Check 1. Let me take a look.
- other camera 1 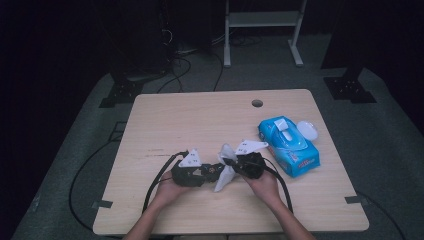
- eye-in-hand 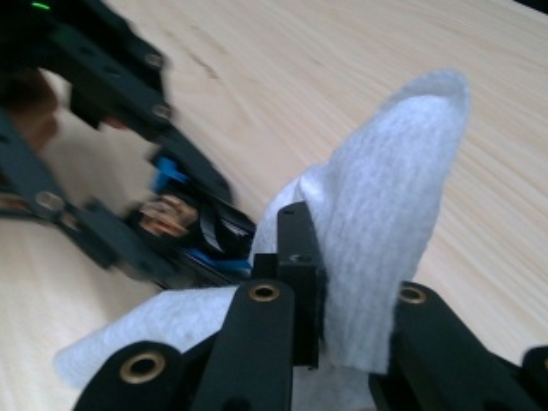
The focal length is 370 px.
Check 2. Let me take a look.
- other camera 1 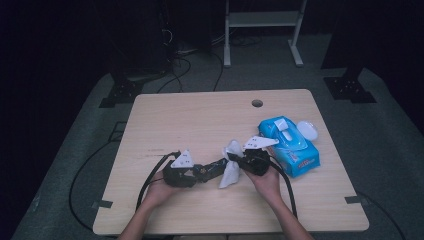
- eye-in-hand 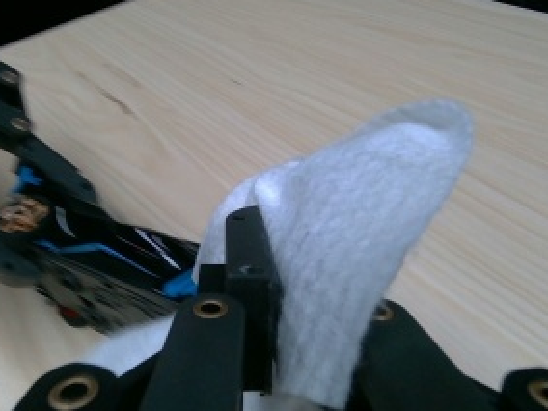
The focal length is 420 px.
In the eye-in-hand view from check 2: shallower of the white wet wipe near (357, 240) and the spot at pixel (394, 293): white wet wipe near (357, 240)
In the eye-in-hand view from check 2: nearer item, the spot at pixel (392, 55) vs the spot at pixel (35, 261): spot at pixel (35, 261)
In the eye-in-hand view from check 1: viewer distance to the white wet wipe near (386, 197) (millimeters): 76
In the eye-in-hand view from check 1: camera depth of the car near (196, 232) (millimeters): 131
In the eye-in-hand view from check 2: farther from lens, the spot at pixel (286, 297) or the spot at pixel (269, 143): spot at pixel (269, 143)
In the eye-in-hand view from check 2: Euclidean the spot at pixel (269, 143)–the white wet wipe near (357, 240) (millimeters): 201
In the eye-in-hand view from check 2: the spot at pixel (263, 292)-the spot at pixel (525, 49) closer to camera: spot at pixel (263, 292)
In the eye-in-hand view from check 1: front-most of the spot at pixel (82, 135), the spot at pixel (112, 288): spot at pixel (112, 288)
